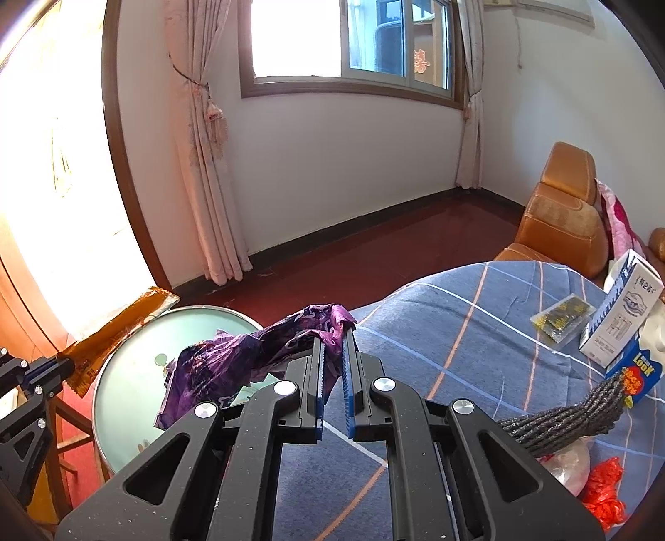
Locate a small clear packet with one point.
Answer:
[561,318]

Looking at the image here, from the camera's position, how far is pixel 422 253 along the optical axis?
1.476 m

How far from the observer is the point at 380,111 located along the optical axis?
4.155 feet

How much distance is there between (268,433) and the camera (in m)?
0.055

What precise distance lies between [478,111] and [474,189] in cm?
80.4

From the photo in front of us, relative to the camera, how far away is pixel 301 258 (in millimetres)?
1441

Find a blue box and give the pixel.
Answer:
(636,375)

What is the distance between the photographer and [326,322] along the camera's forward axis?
12.8 cm

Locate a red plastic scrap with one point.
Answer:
(605, 491)

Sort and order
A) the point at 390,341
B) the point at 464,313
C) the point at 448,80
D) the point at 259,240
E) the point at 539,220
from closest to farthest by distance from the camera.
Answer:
the point at 390,341 < the point at 464,313 < the point at 539,220 < the point at 259,240 < the point at 448,80

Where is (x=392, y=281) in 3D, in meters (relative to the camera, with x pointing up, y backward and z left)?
(-0.045, -1.275, -0.323)

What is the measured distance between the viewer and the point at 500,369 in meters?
0.185

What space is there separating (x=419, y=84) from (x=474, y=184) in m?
1.137

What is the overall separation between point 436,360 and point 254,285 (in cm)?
116.2

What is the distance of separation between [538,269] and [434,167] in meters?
1.831

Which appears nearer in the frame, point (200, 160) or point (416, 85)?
point (200, 160)

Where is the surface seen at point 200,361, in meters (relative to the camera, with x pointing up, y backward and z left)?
(-0.046, -0.117, 0.067)

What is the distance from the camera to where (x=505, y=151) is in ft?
5.711

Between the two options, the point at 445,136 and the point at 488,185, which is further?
the point at 488,185

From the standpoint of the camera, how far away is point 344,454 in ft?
0.456

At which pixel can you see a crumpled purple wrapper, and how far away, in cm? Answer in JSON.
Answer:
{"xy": [233, 362], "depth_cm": 11.5}
